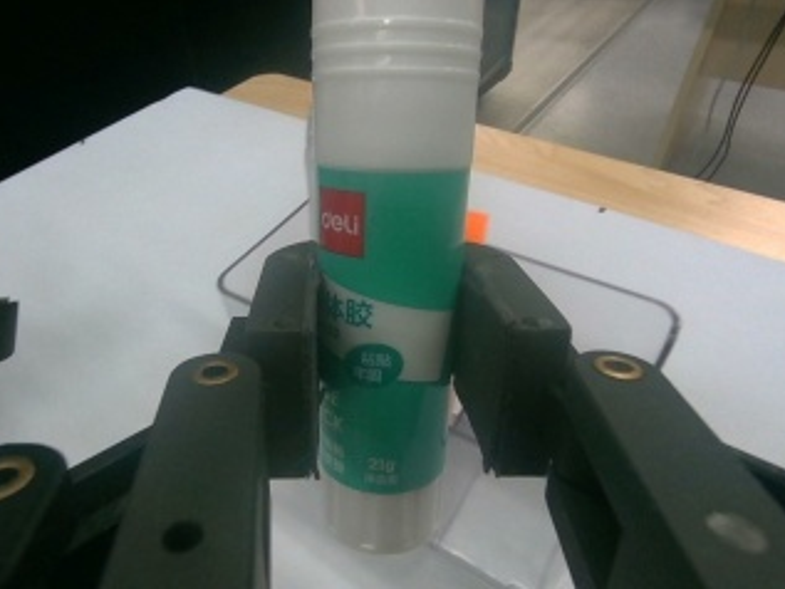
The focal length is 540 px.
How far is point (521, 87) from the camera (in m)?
2.035
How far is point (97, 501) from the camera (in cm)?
6.5
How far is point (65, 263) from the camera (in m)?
0.345
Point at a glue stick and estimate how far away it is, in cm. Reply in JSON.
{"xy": [394, 40], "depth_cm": 7.8}
